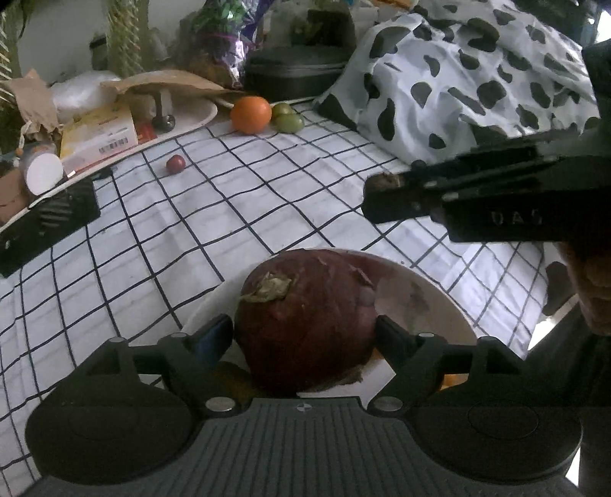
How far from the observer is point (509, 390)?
0.177 ft

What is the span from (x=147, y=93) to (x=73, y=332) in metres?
0.332

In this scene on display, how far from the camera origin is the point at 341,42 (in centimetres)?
46.5

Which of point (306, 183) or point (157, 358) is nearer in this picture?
point (157, 358)

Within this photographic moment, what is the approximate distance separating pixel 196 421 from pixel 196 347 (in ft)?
0.157

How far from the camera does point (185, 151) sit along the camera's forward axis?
308mm

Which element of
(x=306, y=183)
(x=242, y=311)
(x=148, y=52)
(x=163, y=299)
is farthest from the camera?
(x=148, y=52)

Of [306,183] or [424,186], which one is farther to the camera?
[306,183]

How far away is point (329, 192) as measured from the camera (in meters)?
0.284

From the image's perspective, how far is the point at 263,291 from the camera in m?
0.124

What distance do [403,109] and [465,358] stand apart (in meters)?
0.353

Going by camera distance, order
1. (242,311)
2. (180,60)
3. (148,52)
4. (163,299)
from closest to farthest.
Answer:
1. (242,311)
2. (163,299)
3. (148,52)
4. (180,60)

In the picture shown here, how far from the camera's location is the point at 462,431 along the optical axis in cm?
4.5

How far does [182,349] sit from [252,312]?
0.134ft

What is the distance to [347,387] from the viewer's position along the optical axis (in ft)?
0.545

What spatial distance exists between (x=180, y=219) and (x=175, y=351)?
0.185 meters

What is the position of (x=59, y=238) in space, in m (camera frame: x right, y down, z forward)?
(-0.248, -0.017, 0.209)

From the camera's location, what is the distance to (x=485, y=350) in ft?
0.255

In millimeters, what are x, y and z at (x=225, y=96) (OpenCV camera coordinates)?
(-124, -249, 387)

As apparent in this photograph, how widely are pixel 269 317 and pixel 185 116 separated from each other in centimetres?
36.3

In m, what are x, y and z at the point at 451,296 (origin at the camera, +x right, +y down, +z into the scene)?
(0.129, 0.036, 0.223)

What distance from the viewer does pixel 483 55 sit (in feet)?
1.215

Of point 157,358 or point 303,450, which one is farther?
point 157,358
